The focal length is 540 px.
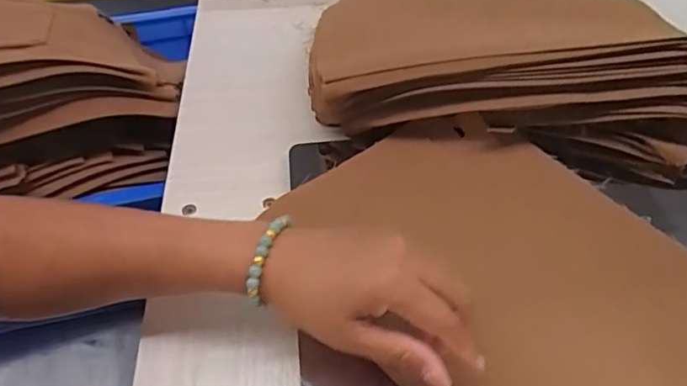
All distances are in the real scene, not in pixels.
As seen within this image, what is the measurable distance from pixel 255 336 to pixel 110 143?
0.297 metres

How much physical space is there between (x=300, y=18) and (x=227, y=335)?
1.366 ft

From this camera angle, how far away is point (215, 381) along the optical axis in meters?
0.372

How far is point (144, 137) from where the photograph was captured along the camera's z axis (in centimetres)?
56.5

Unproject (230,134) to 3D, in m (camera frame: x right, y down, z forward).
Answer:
(-0.111, -0.058, 0.531)

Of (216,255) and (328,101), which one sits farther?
(328,101)

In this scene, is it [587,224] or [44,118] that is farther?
[44,118]

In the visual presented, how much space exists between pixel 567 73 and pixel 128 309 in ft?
1.886

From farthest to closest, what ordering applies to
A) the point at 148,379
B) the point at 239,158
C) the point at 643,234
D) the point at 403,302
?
1. the point at 239,158
2. the point at 643,234
3. the point at 148,379
4. the point at 403,302

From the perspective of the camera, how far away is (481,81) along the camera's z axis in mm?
461

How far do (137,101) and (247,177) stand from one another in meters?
0.155

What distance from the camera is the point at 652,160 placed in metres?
0.483

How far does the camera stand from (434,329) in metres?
0.311

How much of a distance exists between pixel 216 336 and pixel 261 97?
26.8cm

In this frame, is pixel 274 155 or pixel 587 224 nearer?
pixel 587 224

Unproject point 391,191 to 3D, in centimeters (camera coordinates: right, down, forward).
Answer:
(4.4, -0.2, 49.1)

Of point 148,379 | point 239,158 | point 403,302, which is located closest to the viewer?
point 403,302

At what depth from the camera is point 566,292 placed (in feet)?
1.304

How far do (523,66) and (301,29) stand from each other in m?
0.296

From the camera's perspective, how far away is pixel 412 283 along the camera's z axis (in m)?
0.303

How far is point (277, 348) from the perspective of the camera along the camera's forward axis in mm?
381

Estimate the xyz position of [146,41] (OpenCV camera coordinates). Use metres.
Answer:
(-0.289, -0.223, 0.794)

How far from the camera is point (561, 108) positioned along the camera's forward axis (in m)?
0.470
